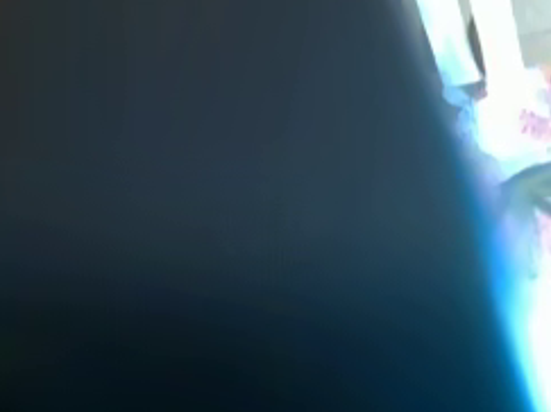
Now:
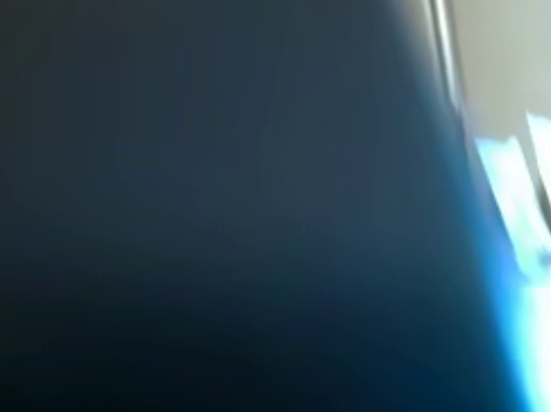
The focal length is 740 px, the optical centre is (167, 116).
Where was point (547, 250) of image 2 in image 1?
[472, 80]
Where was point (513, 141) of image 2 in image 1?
out of view
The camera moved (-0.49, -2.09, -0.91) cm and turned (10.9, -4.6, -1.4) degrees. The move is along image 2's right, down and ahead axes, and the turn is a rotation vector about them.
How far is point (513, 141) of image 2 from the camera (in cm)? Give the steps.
Match in image 1: out of view, so can't triangulate
Estimated depth ~ 94.8 cm
